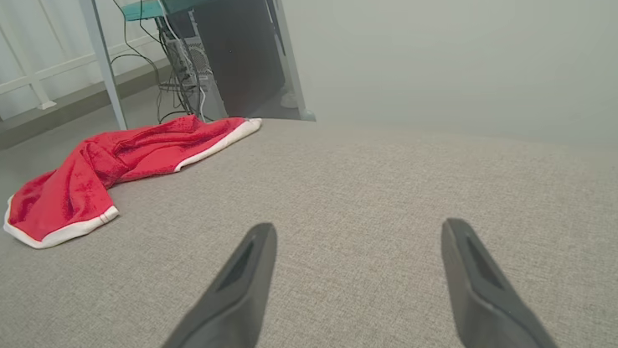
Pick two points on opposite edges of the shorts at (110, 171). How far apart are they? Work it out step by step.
Real size ≈ 25.5 cm
Edge pixels: (10, 234), (198, 118)
Size in the image = √((198 − 10)² + (234 − 118)²) = 221 px
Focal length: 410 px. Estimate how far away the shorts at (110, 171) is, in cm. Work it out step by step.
Distance = focal length × real size / size in the image = 410 × 25.5 / 221 = 47.3 cm
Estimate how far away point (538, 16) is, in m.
0.639
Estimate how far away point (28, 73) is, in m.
2.040
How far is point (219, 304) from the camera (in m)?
0.078
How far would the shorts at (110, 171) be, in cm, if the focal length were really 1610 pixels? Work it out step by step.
Distance = focal length × real size / size in the image = 1610 × 25.5 / 221 = 185.8 cm
